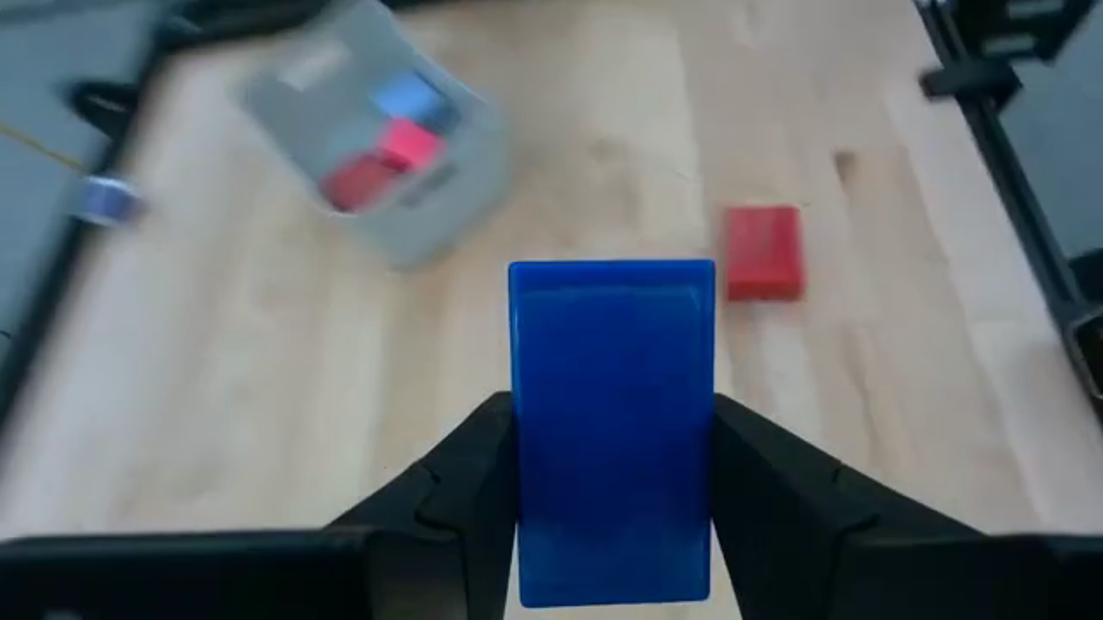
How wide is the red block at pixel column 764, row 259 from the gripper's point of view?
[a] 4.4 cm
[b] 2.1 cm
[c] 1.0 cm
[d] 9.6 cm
[a] 4.4 cm
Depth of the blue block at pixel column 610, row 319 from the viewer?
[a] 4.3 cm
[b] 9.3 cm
[b] 9.3 cm
